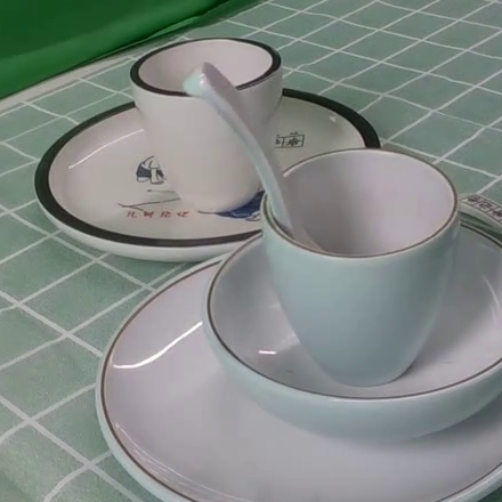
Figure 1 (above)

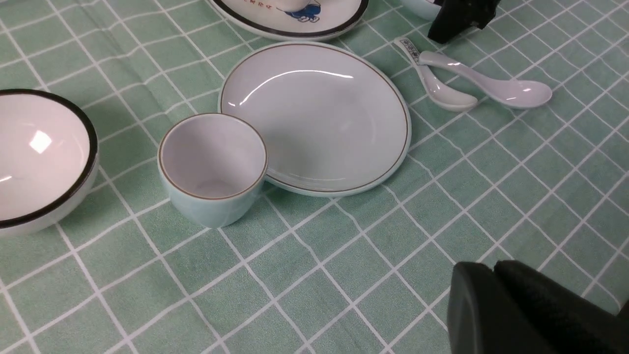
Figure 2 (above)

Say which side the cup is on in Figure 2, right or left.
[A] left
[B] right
A
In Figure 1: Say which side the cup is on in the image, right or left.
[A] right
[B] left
A
